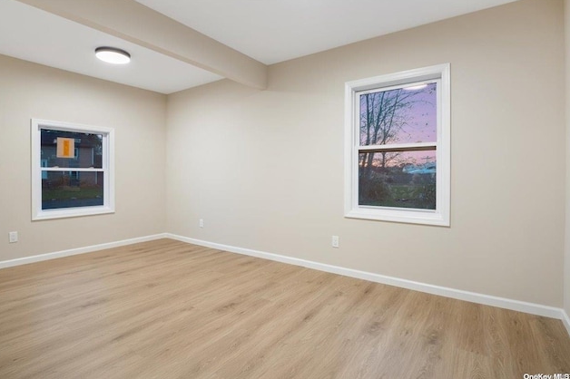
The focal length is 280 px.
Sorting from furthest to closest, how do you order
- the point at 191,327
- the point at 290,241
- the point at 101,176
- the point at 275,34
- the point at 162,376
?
1. the point at 101,176
2. the point at 290,241
3. the point at 275,34
4. the point at 191,327
5. the point at 162,376

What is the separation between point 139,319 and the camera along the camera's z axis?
7.64 ft

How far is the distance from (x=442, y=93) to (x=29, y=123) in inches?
200

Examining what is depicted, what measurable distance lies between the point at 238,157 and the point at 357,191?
75.8 inches

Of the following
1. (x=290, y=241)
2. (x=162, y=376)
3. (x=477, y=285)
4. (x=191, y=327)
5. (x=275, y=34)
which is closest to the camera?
(x=162, y=376)

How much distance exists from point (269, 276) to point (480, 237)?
220 cm

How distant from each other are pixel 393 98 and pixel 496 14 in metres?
1.10

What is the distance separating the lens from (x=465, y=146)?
2.70 meters

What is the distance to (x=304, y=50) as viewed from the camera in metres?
3.51

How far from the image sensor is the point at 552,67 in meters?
2.35

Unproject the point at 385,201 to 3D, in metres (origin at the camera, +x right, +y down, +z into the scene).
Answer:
(1.17, 0.14, 3.32)

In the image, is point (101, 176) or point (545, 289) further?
point (101, 176)

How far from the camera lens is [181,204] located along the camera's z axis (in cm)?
519

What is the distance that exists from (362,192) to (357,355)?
195 centimetres

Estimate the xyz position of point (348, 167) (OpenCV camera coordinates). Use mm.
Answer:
(744, -262, 3349)

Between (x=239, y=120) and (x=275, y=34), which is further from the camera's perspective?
(x=239, y=120)

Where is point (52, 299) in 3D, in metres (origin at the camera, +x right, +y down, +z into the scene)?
(-2.21, 1.05, 2.69)

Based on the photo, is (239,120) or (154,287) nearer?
(154,287)

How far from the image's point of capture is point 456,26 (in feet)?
8.93

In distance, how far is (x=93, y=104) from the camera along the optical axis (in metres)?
4.40

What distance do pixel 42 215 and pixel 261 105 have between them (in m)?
3.44

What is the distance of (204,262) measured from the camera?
392 centimetres

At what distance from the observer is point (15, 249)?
370cm
